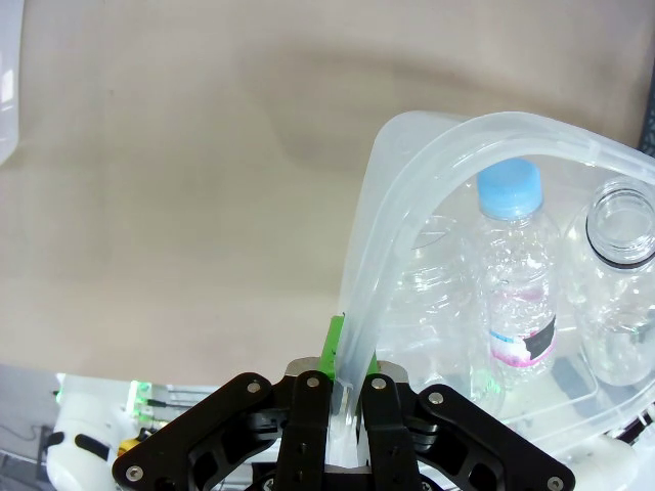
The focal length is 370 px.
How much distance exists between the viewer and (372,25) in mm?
244

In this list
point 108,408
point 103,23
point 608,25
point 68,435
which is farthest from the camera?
point 108,408

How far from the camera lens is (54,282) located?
0.312m

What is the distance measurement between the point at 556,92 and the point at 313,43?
0.236 metres

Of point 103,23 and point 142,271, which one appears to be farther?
point 142,271

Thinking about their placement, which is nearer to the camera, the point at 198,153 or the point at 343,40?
the point at 343,40

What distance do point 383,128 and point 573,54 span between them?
0.216 meters

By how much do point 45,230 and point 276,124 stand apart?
0.798ft

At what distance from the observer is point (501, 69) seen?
0.273 m

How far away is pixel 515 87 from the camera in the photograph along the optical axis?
283 mm

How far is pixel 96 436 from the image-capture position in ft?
1.376

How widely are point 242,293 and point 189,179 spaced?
4.85 inches

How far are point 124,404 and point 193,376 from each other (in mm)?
220

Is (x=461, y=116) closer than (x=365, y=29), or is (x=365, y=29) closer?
(x=365, y=29)

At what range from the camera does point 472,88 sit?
0.918 feet

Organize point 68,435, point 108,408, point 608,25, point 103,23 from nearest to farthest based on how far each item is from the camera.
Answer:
point 103,23 < point 608,25 < point 68,435 < point 108,408

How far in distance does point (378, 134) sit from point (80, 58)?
252 millimetres

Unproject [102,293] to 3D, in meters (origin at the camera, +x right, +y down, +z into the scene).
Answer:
(-0.228, 0.043, 0.328)

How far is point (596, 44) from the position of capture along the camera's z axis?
10.36 inches

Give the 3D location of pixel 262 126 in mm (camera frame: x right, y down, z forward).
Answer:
(-50, -97, 274)

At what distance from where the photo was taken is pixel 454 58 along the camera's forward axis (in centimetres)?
26.5

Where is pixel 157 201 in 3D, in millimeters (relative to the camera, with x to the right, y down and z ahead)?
(-144, -42, 291)

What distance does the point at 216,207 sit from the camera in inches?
11.94
